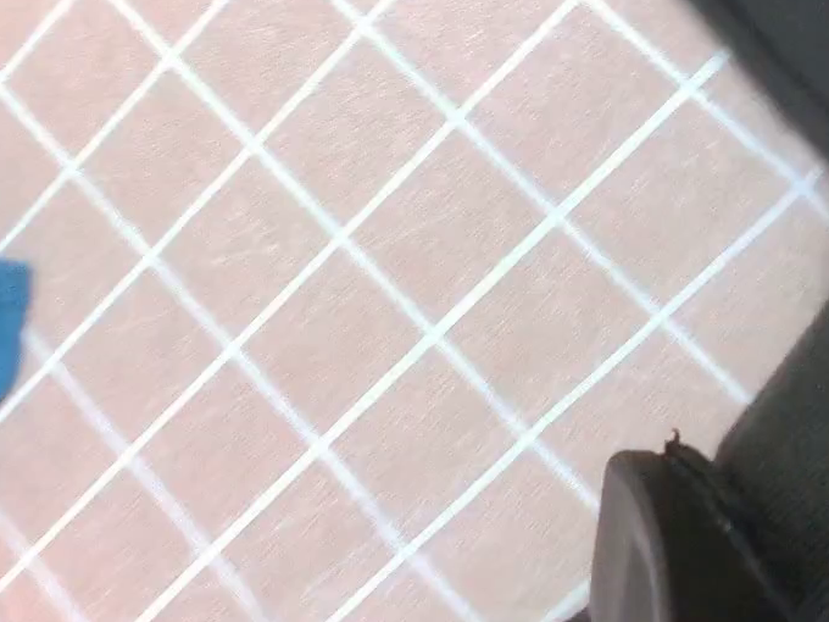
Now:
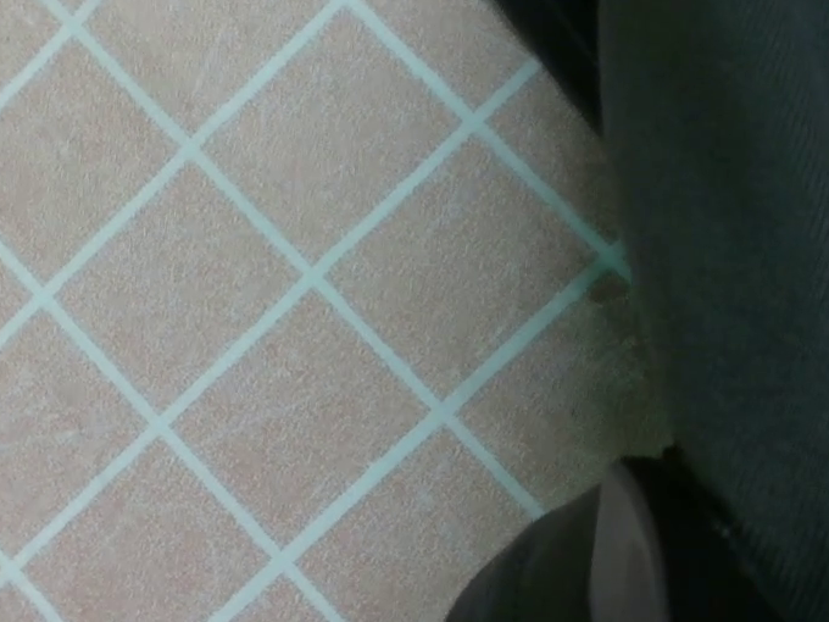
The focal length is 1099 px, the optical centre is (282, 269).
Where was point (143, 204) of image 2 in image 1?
[329, 72]
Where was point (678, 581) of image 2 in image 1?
on the gripper
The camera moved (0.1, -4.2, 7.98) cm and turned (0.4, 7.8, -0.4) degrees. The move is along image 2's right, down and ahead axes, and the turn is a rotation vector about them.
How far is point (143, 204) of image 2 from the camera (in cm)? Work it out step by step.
Same point in image 1: (329, 72)
Lens distortion: small
Without the rotation = (329, 72) rotated by (-0.4, -7.8, 0.4) degrees = (180, 79)
Disparity in y = 79 − 204 = -125 px
Pixels from centre = 79 − 269 = -190 px
Depth = (focal length × move down − pixels from centre × move ahead) ÷ disparity = (1099 × (-4.2) − (-190) × 7.98) ÷ (-125) = (-4615.8 − (-1516.2)) ÷ (-125) = -3099.6 ÷ (-125) = 24.8 cm
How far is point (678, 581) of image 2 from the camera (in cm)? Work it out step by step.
Same point in image 1: it moves with the camera, so can't triangulate
Depth ≈ 9.3 cm
